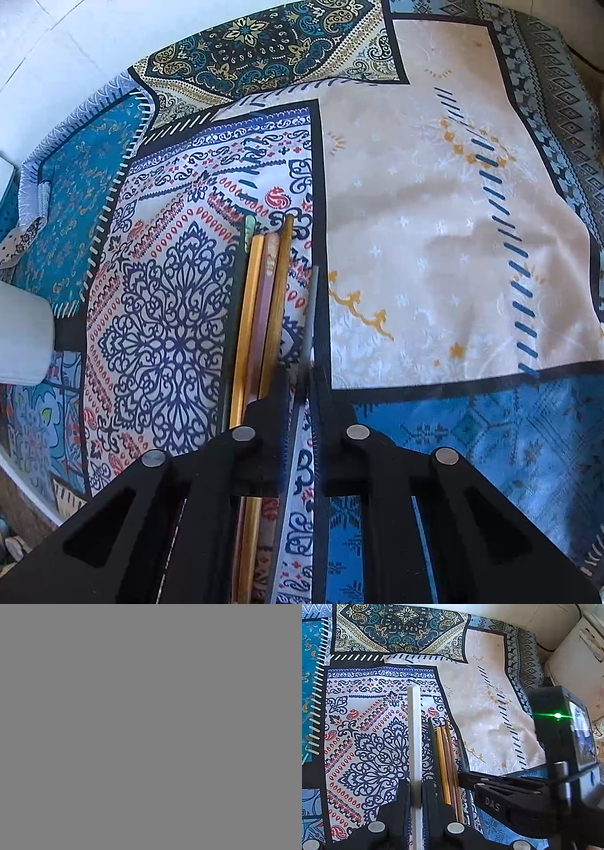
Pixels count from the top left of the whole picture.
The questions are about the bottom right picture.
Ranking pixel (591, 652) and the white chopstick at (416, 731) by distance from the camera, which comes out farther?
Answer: pixel (591, 652)
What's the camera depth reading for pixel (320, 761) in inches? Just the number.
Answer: 7.5
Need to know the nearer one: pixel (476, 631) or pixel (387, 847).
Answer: pixel (387, 847)
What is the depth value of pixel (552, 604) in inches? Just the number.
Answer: 14.8
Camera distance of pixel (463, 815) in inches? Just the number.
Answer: 8.8
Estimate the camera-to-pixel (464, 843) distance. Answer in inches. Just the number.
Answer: 2.7
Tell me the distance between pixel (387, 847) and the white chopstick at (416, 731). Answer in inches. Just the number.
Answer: 2.3
